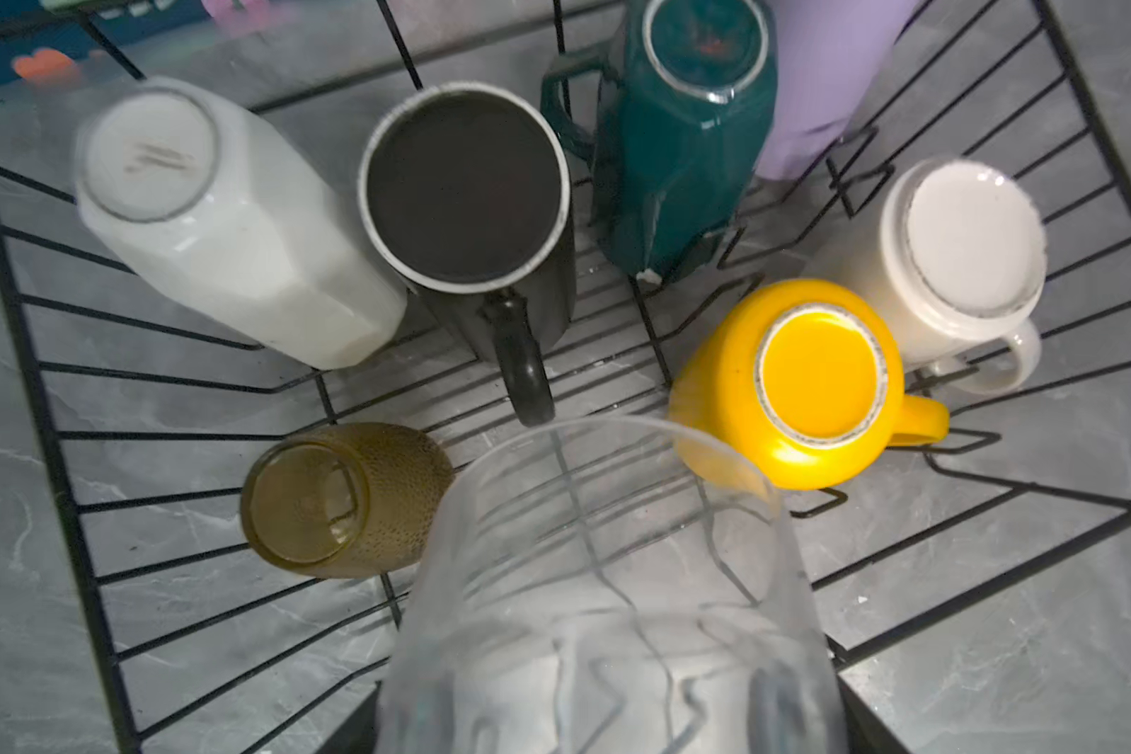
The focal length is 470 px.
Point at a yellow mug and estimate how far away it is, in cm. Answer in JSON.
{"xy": [793, 381], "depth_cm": 17.7}
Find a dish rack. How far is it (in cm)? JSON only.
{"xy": [273, 647], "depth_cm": 27.2}
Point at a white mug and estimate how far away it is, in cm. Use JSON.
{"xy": [943, 258], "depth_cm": 20.3}
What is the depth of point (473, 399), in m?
0.290
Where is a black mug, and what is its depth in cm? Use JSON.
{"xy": [462, 184], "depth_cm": 17.7}
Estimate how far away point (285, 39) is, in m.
0.306
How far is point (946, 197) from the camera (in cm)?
20.6
